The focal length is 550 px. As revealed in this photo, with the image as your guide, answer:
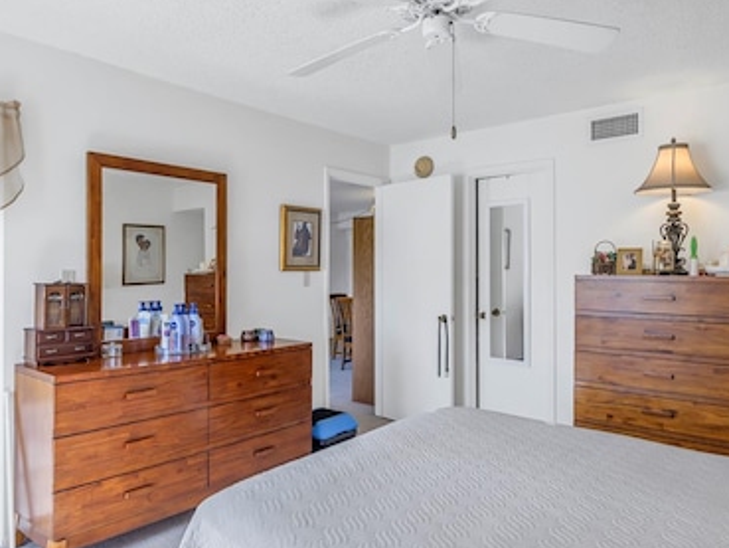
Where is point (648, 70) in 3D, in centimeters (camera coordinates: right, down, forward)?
(157, -112, 327)

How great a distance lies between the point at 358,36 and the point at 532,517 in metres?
2.27

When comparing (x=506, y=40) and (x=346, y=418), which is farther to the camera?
(x=346, y=418)

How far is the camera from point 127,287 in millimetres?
3019

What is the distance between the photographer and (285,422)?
3200mm

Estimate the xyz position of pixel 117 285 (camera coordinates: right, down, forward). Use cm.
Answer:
(-139, 7, 297)

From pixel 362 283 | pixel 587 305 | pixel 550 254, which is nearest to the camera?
pixel 587 305

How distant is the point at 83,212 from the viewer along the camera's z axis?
9.35 feet

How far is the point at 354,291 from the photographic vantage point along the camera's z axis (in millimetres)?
5557

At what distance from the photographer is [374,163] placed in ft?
16.1

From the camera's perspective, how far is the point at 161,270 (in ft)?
10.4

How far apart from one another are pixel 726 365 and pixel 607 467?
5.48 ft

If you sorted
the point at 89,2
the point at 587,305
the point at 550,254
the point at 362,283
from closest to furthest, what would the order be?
the point at 89,2 → the point at 587,305 → the point at 550,254 → the point at 362,283

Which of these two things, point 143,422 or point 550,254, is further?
point 550,254

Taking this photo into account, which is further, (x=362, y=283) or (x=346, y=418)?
(x=362, y=283)

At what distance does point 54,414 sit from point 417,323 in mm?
2964

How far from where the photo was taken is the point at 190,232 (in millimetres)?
3361

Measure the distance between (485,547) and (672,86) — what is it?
3.28 metres

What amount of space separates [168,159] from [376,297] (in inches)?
89.0

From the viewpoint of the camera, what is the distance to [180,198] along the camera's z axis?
3.32 meters

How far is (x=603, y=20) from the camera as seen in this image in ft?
8.63

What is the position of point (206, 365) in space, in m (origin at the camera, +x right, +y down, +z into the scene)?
(-0.83, 0.48, 2.78)

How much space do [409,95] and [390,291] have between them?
5.76 ft
